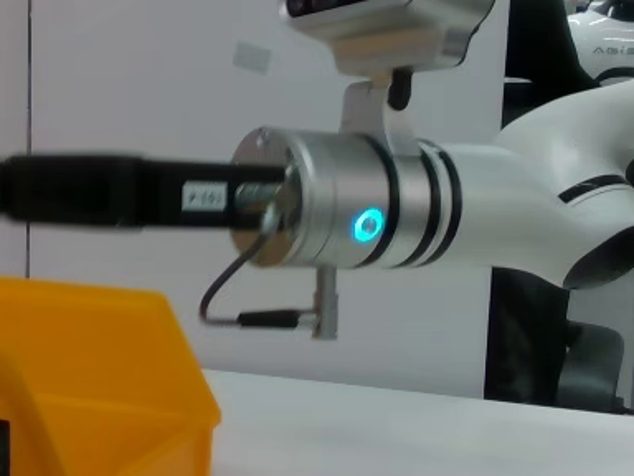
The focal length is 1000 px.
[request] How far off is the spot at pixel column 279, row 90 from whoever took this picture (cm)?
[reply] ~81.5 centimeters
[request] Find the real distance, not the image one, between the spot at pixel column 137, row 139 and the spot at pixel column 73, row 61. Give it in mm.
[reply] ~86 millimeters
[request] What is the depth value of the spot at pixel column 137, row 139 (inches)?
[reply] ~33.1 inches
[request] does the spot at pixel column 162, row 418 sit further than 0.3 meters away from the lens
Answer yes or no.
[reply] Yes
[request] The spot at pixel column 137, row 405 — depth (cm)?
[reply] ~51.0 centimeters
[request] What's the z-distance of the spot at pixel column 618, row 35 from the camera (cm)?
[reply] ~219.4 centimeters
